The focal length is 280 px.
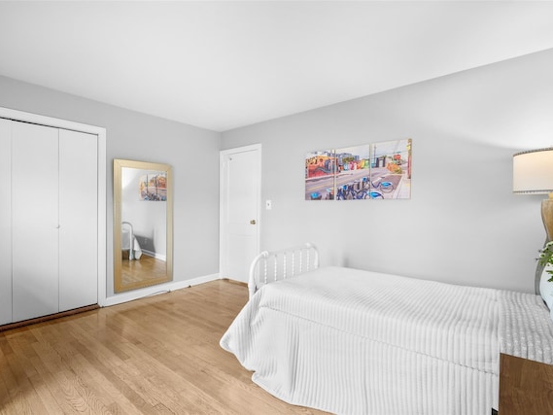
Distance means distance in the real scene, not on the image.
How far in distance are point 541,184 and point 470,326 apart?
1029mm

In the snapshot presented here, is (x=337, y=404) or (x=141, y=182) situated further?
(x=141, y=182)

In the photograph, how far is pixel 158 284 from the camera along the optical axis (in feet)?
12.6

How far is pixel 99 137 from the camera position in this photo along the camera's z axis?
3.27 meters

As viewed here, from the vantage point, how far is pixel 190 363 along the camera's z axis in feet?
7.15

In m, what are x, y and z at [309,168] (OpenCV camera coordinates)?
(0.41, -0.48, 3.48)

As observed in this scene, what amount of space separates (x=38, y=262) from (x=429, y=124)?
405 centimetres

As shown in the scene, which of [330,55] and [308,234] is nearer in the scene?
[330,55]

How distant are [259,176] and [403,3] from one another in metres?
2.67

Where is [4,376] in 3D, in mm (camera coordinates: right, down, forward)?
(-1905, 1184, 1981)

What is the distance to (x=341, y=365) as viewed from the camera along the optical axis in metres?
1.72

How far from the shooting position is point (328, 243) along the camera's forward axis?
332 centimetres

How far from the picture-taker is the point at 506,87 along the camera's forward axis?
2279 millimetres

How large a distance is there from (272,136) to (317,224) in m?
1.37

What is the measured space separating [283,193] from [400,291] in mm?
2014

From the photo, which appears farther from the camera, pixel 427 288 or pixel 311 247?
pixel 311 247

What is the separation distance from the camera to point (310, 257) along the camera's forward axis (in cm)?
347

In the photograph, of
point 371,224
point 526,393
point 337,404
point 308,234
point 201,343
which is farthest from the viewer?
point 308,234

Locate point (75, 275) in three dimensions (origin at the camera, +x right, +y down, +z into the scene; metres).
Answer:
(-2.21, 0.75, 3.11)

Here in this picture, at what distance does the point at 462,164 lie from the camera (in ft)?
8.08

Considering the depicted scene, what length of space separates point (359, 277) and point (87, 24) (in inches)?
108

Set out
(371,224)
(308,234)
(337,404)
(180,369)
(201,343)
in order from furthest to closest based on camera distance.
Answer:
1. (308,234)
2. (371,224)
3. (201,343)
4. (180,369)
5. (337,404)

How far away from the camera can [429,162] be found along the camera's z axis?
2.63 m
